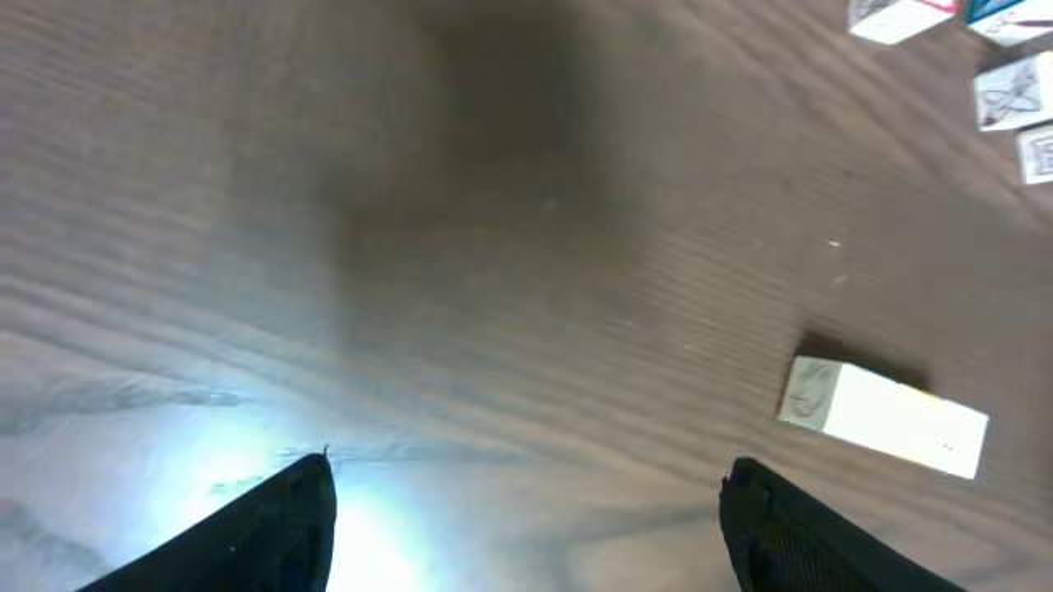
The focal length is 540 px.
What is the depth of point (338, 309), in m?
0.19
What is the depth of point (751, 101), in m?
0.24
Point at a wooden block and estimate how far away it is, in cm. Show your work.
Location: (1014, 87)
Endpoints: (1012, 63), (1018, 127)
Size in the image = sqrt((1018 - 1012)^2 + (127 - 63)^2) = 64 px
Physical size: about 3.2 cm
Distance from the camera = focal length * physical size / size in the image = 540 * 3.2 / 64 = 27.0 cm
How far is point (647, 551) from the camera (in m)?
0.23
